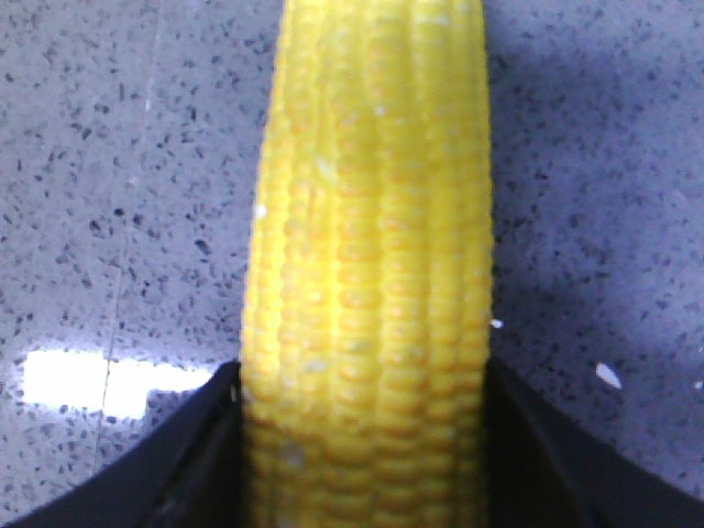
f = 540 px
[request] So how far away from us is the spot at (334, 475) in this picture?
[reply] Approximately 8.4 centimeters.
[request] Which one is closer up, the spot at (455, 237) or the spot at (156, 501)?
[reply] The spot at (156, 501).
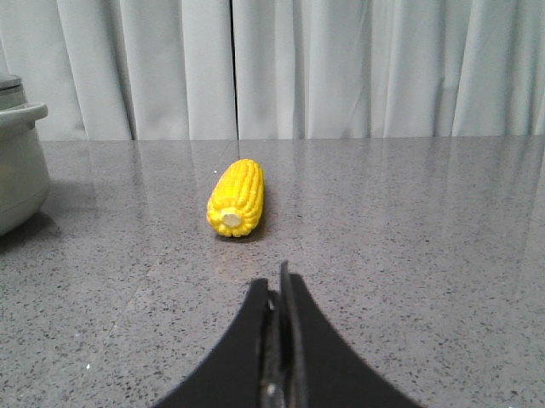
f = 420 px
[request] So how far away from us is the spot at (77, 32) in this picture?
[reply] Approximately 71.6 centimeters.
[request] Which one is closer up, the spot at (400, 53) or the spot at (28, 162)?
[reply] The spot at (28, 162).
